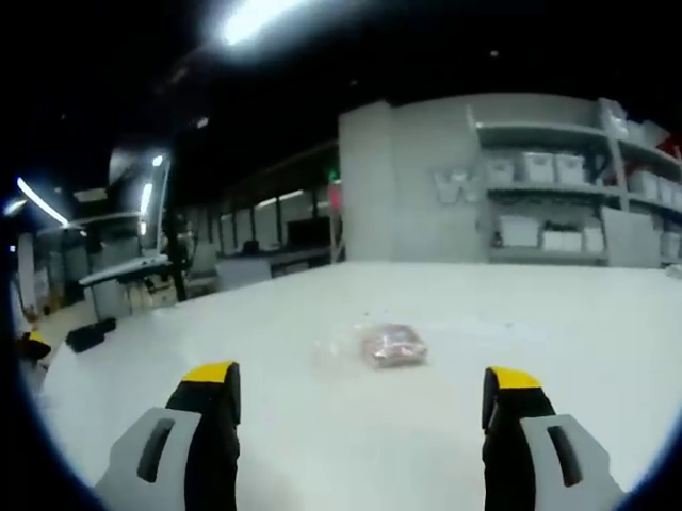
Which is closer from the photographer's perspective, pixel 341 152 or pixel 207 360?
pixel 207 360

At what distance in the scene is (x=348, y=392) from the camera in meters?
0.184

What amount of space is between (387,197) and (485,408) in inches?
99.39

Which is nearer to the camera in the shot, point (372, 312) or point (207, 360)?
point (207, 360)

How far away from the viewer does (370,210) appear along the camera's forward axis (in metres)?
2.541

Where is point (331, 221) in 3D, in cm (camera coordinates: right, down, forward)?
(-29.3, -51.2, 268.9)

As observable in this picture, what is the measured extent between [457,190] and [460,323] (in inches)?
94.82

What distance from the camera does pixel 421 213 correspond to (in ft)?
8.266

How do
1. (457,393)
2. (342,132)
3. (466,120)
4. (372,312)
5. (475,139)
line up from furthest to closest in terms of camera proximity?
(342,132), (466,120), (475,139), (372,312), (457,393)

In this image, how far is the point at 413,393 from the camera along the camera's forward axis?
0.173m

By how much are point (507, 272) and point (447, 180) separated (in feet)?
6.719

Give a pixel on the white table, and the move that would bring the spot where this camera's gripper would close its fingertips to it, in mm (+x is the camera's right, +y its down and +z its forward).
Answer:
(448, 426), offset (57, 66, -2)

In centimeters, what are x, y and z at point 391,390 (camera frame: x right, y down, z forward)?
(3.3, 11.6, 18.3)

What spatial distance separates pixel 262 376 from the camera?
0.208m

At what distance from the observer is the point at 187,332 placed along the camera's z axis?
0.303 metres

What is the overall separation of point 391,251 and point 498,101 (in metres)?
2.417

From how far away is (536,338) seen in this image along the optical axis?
0.709 feet

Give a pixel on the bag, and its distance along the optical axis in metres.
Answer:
[374,346], 0.234 metres

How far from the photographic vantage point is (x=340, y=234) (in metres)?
2.716
